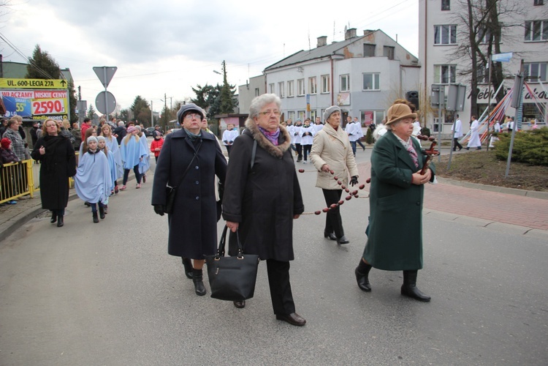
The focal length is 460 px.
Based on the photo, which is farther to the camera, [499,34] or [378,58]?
[378,58]

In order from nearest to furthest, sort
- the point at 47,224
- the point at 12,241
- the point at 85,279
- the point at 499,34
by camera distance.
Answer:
the point at 85,279 → the point at 12,241 → the point at 47,224 → the point at 499,34

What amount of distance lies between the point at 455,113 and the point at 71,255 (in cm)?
1237

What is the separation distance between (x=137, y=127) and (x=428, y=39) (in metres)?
36.5

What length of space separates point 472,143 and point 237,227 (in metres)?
24.1

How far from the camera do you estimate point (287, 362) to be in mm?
3434

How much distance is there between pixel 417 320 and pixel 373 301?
54 centimetres

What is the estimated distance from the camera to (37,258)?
6418mm

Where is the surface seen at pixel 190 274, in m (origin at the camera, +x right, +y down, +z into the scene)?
(-0.97, 1.06, 5.37)

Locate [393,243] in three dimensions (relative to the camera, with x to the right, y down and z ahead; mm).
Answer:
(1141, 576, 4430)

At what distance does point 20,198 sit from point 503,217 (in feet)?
34.6

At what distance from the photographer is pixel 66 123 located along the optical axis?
42.6 feet

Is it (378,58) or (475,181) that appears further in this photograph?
(378,58)

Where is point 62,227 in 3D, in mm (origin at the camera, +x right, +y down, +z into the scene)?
(-3827, 800, 8391)

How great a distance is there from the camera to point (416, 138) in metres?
5.18

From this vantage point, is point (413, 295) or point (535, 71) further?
point (535, 71)

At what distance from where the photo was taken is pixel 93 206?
8.74 metres

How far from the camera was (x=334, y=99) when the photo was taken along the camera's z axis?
44.0m

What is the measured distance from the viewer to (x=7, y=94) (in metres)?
24.9

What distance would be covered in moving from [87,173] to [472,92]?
30746 millimetres

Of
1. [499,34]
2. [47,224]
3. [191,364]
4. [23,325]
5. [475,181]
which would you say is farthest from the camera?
[499,34]

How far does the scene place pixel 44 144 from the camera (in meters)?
8.33

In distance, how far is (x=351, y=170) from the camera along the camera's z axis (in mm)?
6648
